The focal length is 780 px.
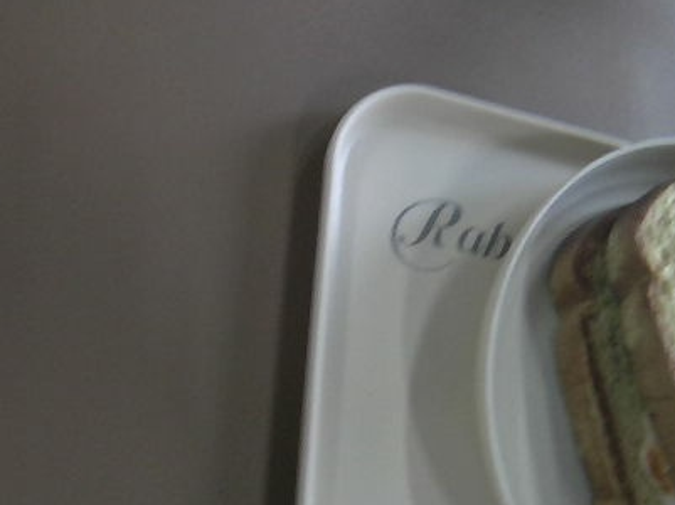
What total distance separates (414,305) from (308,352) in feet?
0.13

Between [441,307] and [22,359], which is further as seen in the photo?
[441,307]

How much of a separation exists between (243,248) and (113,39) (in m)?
0.08

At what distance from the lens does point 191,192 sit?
9.76 inches

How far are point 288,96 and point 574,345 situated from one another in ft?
0.42

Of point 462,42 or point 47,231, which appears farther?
point 462,42

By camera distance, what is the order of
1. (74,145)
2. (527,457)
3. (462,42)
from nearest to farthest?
(74,145), (527,457), (462,42)

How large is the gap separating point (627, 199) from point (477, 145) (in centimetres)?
5.8

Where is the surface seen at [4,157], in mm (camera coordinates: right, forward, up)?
(-98, 227, 28)

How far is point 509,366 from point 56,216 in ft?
0.51

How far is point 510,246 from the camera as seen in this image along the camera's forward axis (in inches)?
11.31

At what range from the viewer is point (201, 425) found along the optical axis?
0.23m

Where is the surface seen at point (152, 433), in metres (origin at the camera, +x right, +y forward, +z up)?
(-0.055, 0.227, -0.054)

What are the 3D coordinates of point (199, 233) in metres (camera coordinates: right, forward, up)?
(-0.044, 0.246, 0.006)

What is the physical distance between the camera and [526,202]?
0.29 meters

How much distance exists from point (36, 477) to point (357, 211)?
0.426ft

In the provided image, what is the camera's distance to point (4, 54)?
234 millimetres

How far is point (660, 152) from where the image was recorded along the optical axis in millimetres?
290

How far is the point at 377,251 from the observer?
263 millimetres

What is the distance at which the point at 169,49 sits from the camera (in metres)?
0.26

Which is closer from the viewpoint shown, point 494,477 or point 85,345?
point 85,345

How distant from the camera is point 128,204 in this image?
0.24m

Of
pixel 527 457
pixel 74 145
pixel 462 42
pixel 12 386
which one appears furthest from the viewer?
pixel 462 42
